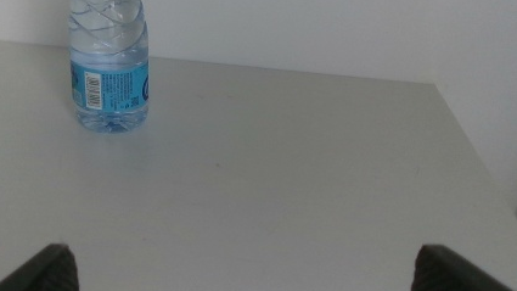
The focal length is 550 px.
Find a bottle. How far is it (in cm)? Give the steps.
Position in the image: (106, 23)
Opposite edges: (70, 31), (146, 27)
Size in the image = √((146 − 70)² + (31 − 27)²) = 76 px
Real size ≈ 6.4 cm
Depth = focal length × real size ÷ size in the image = 550 × 6.4 ÷ 76 = 46.3 cm
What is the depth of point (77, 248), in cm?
35.7
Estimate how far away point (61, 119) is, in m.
0.511
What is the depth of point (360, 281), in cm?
35.0
